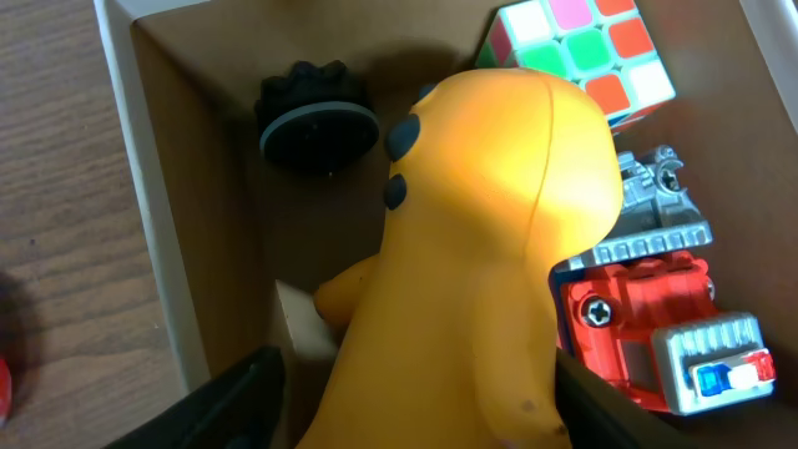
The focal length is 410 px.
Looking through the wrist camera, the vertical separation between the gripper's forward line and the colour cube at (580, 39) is 0.07 meters up.
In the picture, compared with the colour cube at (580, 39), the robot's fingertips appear lower.
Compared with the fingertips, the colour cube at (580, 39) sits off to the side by 0.07 meters to the right.
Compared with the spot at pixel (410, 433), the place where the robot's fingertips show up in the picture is higher.
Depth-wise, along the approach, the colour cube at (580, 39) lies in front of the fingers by 0.10 meters.
